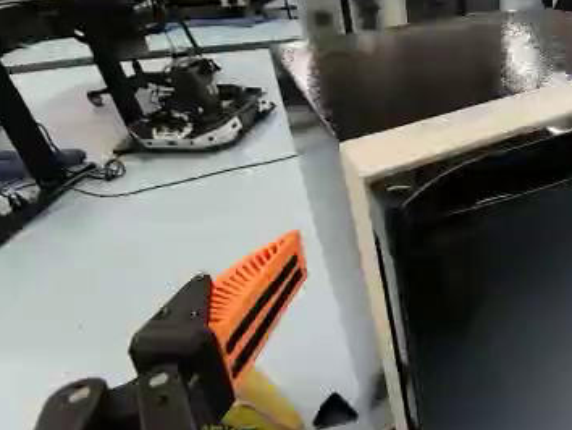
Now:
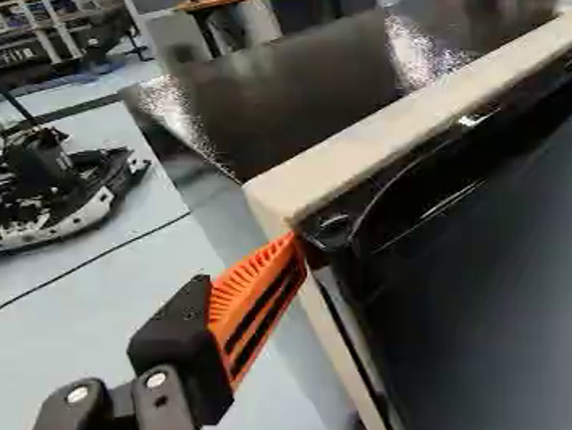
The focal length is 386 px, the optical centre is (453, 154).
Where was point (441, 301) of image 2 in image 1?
[471, 280]
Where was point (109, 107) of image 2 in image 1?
[256, 52]
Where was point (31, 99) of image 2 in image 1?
[200, 31]
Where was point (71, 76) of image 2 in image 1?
[234, 19]
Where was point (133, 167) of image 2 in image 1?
[261, 106]
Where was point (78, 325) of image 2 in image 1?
[190, 223]
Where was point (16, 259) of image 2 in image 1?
[160, 157]
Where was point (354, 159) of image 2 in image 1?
[431, 143]
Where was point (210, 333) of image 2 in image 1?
on the gripper
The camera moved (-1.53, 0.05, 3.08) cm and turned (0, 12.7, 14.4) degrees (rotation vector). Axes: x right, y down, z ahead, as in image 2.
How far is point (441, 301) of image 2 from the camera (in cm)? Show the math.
Same point in image 1: (471, 280)
Lens distortion: small
Without the rotation = (471, 280) rotated by (0, -12.7, -14.4) degrees = (417, 283)
Shift in x = 417 - 441 = -24 px
Pixels from centre = 417 - 453 = -36 px
Depth = (focal length * move right - pixels from centre * move ahead) / shift = (386 * (-1.53) - (-36) * 3.08) / (-24) = (-590.58 - (-110.88)) / (-24) = -479.7 / (-24) = 20.0 cm
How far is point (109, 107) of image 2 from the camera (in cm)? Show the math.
Same point in image 1: (256, 52)
Lens distortion: too large to triangulate
Depth by eye ≈ 300.1 cm
